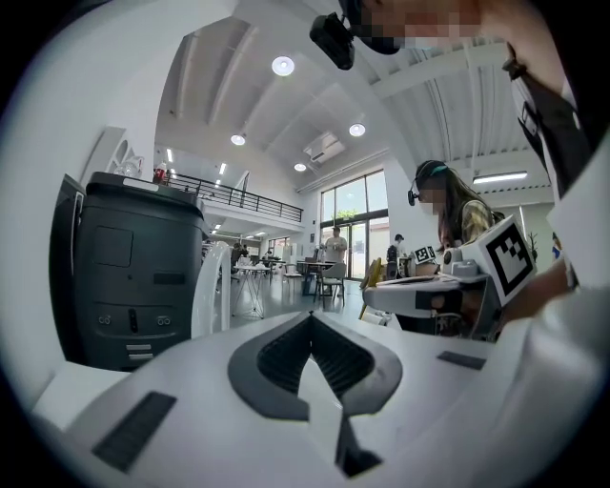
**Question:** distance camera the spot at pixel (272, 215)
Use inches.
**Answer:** roughly 231.3 inches

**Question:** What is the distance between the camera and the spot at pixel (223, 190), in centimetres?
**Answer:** roughly 484.9 centimetres

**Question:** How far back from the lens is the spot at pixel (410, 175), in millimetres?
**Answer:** roughly 2145 millimetres

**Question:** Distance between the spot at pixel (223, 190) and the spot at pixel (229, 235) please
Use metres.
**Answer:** roughly 1.892 metres

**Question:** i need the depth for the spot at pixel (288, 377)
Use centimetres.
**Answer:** roughly 7.2 centimetres

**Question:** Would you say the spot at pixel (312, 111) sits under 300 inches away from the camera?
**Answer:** yep

